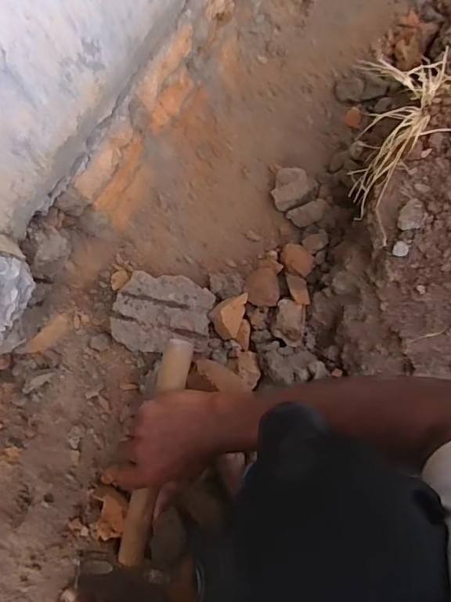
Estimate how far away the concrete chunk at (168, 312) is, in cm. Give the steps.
Edges: (112, 306), (213, 305)
Physical size ≈ 15.4 cm
Size in pixels = √((213 − 112)² + (306 − 305)²) = 101 px
Focal length ≈ 470 px
Depth = focal length × physical size / size in pixels = 470 × 15.4 / 101 = 71.7 cm
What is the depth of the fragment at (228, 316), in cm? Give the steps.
Edges: (244, 292), (228, 340)
Physical size ≈ 7.3 cm
Size in pixels = √((244 − 228)² + (340 − 292)²) = 51 px
Depth = focal length × physical size / size in pixels = 470 × 7.3 / 51 = 67.3 cm
